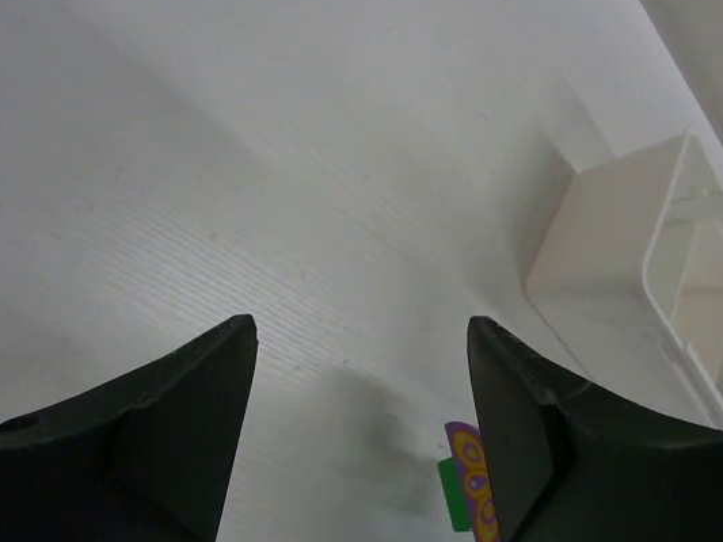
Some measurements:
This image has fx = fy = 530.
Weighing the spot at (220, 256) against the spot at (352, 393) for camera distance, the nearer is the spot at (220, 256).
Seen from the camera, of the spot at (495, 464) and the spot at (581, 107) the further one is the spot at (581, 107).
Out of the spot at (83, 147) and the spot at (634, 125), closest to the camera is the spot at (83, 147).
